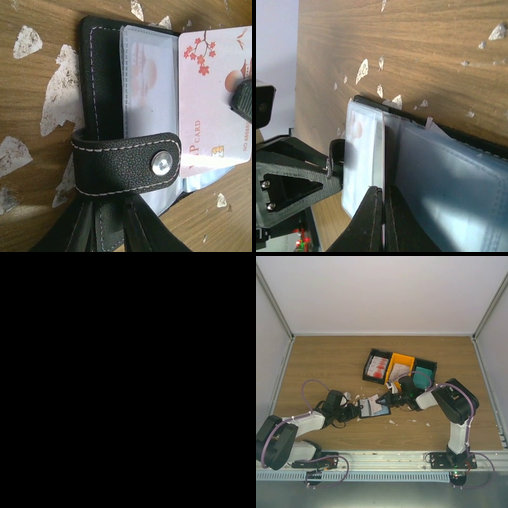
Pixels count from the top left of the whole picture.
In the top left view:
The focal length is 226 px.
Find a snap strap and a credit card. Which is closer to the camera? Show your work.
Snap strap: pixel (124, 167), depth ≈ 7.7 cm
Credit card: pixel (210, 94), depth ≈ 12.6 cm
Depths: 7.7 < 12.6
Closer: snap strap
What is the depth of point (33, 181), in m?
0.080
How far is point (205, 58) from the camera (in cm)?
11.9
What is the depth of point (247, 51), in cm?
12.5
